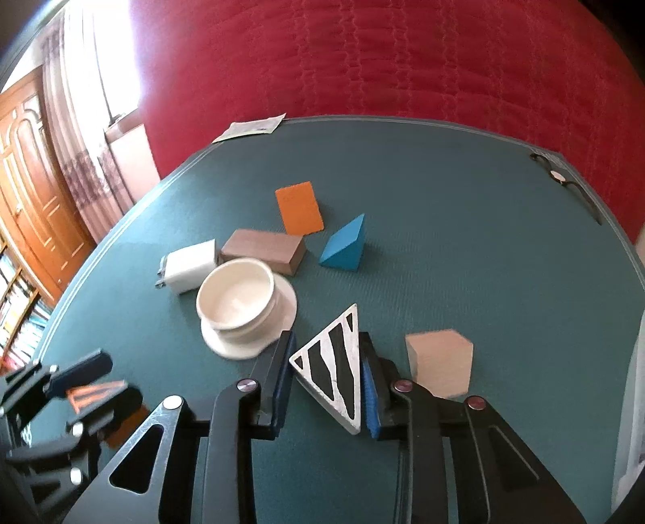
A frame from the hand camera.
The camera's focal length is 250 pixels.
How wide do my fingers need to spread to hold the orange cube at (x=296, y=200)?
About 0.030 m across.
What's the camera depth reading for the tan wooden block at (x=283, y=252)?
That's 0.165 m.
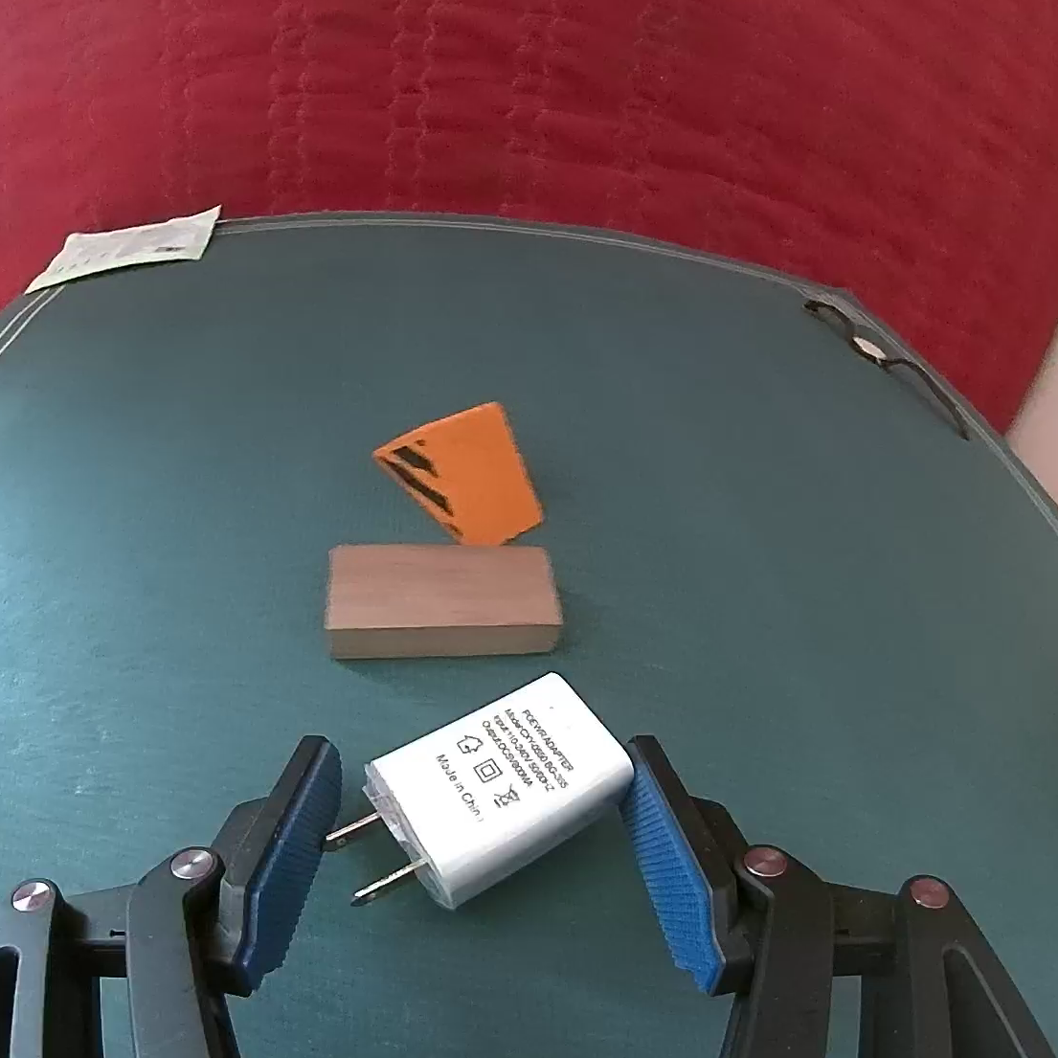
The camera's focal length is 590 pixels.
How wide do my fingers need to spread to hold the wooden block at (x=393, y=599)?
About 0.030 m across.
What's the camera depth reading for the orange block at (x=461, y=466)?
That's 0.174 m.
